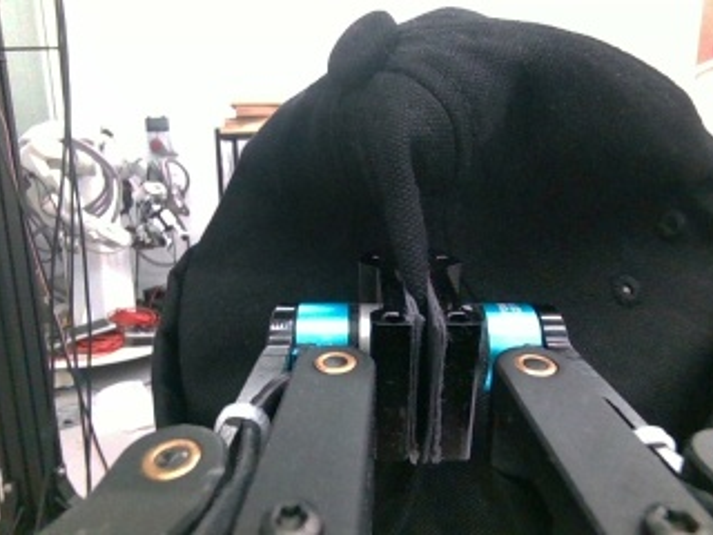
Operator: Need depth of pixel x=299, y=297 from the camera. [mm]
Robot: Roughly 132 millimetres from the viewpoint.
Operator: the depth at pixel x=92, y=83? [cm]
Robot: Roughly 298.9 centimetres from the viewpoint.
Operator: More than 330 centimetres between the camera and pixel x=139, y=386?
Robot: No.
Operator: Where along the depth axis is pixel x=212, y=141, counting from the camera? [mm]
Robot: 3065 millimetres or so.
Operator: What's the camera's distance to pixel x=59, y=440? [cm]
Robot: Approximately 104.6 centimetres.
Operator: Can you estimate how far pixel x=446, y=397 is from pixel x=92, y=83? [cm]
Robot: It's about 353.7 centimetres.
